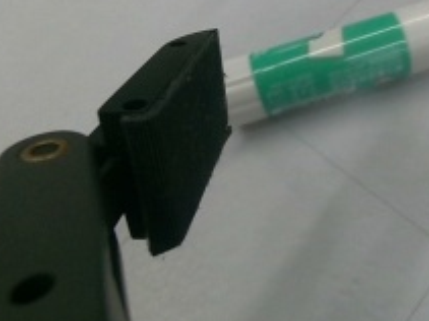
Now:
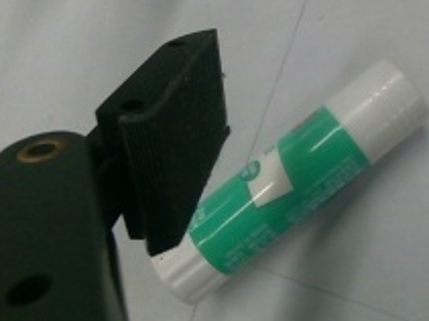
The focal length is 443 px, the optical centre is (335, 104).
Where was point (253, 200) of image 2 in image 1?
[308, 55]
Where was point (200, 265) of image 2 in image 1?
[249, 83]
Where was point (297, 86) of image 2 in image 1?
[372, 10]
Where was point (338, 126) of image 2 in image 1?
[398, 25]
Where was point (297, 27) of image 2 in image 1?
out of view
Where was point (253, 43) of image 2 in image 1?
out of view
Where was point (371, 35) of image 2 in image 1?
out of view
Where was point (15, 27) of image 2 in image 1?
out of view
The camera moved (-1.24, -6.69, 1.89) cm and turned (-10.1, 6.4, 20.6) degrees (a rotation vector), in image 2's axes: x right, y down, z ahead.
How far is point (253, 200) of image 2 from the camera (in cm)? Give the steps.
In image 1: (308, 55)
Lens distortion: small
With the camera's turn undone = (308, 55) rotated by (10.1, -6.4, -20.6) degrees = (226, -4)
Shift in y = -4 - 200 = -204 px
Pixels from centre = -4 - 104 = -108 px
Depth = (focal length * move down - pixels from centre * move ahead) / shift = (443 * (-6.69) - (-108) * 1.89) / (-204) = (-2963.67 - (-204.12)) / (-204) = -2759.55 / (-204) = 13.5 cm
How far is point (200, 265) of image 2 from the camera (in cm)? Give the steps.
In image 1: (249, 83)
Lens distortion: small
With the camera's turn undone = (249, 83) rotated by (10.1, -6.4, -20.6) degrees = (179, 46)
Shift in y = 46 - 265 = -219 px
Pixels from centre = 46 - 104 = -58 px
Depth = (focal length * move down - pixels from centre * move ahead) / shift = (443 * (-6.69) - (-58) * 1.89) / (-219) = (-2963.67 - (-109.62)) / (-219) = -2854.05 / (-219) = 13.0 cm
